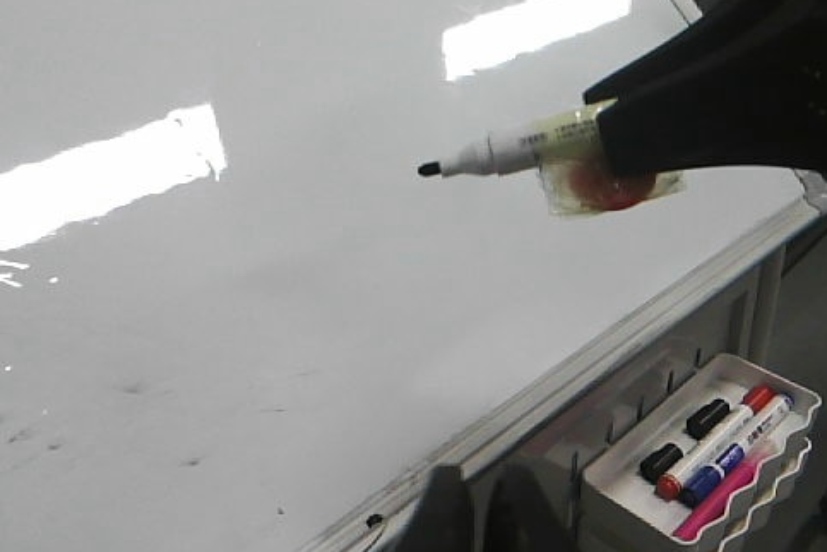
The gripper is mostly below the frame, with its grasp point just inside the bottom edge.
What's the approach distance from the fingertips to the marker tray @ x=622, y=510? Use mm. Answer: The marker tray @ x=622, y=510 is 360 mm ahead.
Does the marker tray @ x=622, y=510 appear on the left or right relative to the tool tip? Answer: Easy: right.
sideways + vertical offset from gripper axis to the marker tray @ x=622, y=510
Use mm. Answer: You'd move 96 mm right and 252 mm down.
